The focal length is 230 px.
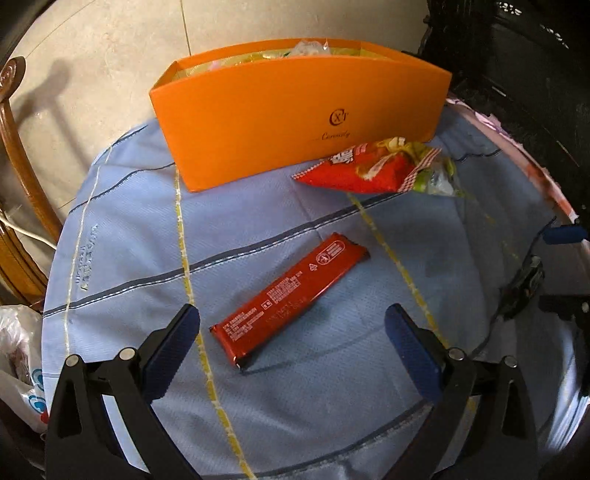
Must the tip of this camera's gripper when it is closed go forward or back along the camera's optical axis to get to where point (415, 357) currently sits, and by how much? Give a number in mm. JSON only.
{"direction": "back", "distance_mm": 58}

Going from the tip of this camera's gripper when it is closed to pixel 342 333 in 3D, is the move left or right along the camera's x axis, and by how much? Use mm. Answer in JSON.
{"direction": "right", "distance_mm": 34}

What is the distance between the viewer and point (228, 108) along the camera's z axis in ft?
0.522

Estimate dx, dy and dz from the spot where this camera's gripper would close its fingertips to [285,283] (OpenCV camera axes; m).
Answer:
(-0.004, -0.008, 0.020)

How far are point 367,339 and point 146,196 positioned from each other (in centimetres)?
26.6

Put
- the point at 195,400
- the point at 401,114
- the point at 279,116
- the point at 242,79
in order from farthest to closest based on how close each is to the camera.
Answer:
the point at 401,114, the point at 279,116, the point at 242,79, the point at 195,400

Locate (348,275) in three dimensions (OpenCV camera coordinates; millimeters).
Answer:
(42, 23, 163)

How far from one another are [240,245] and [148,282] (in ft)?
0.292

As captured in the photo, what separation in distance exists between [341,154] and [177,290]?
180mm

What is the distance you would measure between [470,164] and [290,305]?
32.8 cm

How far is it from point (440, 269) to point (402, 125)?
0.186 m

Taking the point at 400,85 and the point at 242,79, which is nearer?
the point at 242,79

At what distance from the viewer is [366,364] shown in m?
0.127

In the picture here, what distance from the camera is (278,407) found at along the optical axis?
0.115m

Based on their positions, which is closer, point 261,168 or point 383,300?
point 383,300

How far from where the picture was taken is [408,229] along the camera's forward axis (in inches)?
7.23

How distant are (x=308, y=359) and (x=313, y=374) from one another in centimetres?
1.1

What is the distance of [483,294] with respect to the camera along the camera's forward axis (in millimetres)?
143

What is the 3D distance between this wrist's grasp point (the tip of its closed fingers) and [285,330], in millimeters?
26

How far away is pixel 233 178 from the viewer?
22.1 centimetres

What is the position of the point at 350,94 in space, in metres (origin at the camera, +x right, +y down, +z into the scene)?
(0.057, -0.145, 0.182)

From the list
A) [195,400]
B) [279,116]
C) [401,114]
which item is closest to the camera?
[195,400]

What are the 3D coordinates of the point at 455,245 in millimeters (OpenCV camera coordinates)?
(152, 2, 172)

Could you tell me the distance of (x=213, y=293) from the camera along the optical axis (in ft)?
0.523

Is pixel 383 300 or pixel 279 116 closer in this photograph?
pixel 383 300

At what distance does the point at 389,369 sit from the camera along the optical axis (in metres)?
0.124

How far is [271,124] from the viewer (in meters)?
0.187
